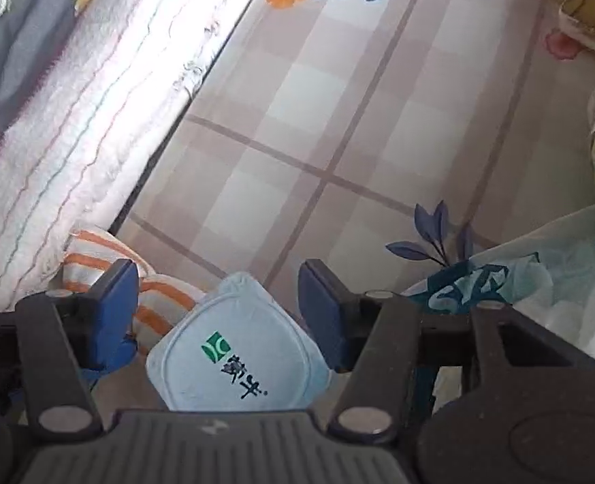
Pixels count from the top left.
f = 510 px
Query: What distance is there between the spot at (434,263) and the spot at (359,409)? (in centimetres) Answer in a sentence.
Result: The spot at (434,263) and the spot at (359,409) are 18.5 centimeters apart.
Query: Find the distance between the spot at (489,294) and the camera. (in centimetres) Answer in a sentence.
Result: In camera coordinates, the spot at (489,294) has a depth of 20.0 centimeters.
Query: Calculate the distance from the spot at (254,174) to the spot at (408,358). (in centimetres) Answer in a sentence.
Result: Measured in 3D, the distance from the spot at (254,174) to the spot at (408,358) is 22.2 centimeters.
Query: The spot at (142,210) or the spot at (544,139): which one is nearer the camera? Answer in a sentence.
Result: Checking the spot at (142,210) against the spot at (544,139), the one with less depth is the spot at (544,139).
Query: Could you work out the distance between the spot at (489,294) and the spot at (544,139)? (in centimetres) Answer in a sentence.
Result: Between the spot at (489,294) and the spot at (544,139), the distance is 9.0 centimeters.
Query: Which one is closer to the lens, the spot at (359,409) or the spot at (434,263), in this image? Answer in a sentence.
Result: Depth-wise, of the spot at (359,409) and the spot at (434,263), the nearer is the spot at (359,409).
